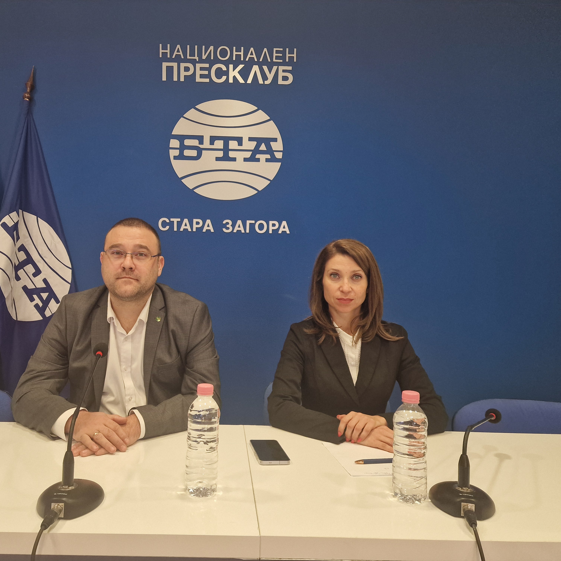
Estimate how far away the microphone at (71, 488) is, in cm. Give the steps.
Opposite edges: (105, 345), (43, 517)
Real size parallel to the image plane ≈ 35.9 cm
Size in the image = sqrt((105 - 43)^2 + (517 - 345)^2) = 183 px
Focal length ≈ 500 px
Depth = focal length * real size / size in the image = 500 * 35.9 / 183 = 98.1 cm
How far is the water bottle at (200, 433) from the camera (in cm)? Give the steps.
Opposite edges: (205, 383), (200, 497)
Real size parallel to the image plane ≈ 22.6 cm
Size in the image = sqrt((205 - 200)^2 + (497 - 383)^2) = 114 px
Depth = focal length * real size / size in the image = 500 * 22.6 / 114 = 99.1 cm
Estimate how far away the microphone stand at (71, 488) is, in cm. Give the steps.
Opposite edges: (106, 345), (43, 516)
Real size parallel to the image plane ≈ 35.9 cm
Size in the image = sqrt((106 - 43)^2 + (516 - 345)^2) = 182 px
Depth = focal length * real size / size in the image = 500 * 35.9 / 182 = 98.6 cm
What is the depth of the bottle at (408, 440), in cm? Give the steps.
Opposite edges: (410, 390), (409, 503)
Real size parallel to the image plane ≈ 22.2 cm
Size in the image = sqrt((410 - 409)^2 + (503 - 390)^2) = 113 px
Depth = focal length * real size / size in the image = 500 * 22.2 / 113 = 98.2 cm
